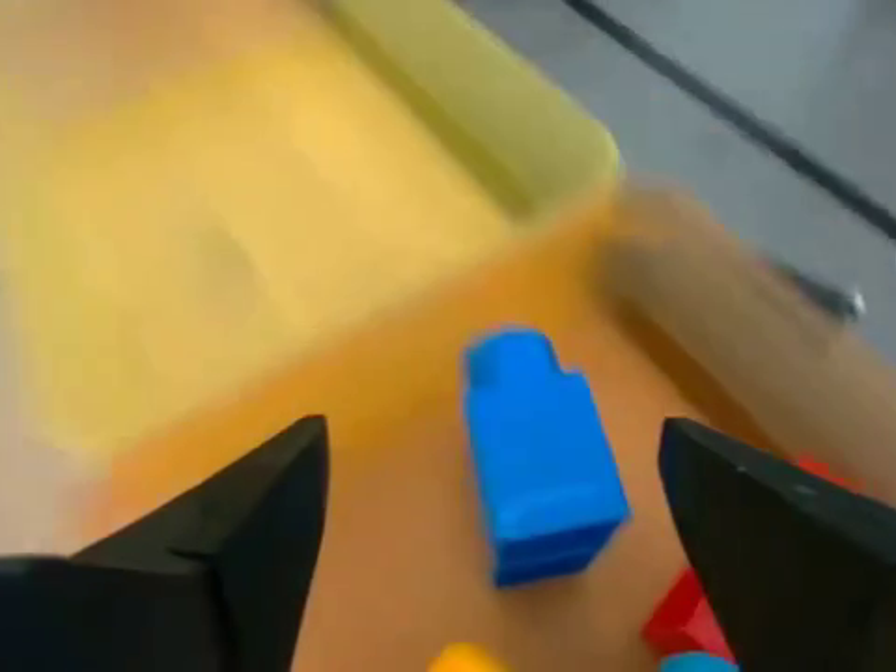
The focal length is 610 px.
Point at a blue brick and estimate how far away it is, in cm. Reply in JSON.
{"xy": [540, 454], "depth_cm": 13.8}
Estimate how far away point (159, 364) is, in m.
0.23
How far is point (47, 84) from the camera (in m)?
0.29
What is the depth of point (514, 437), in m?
0.14
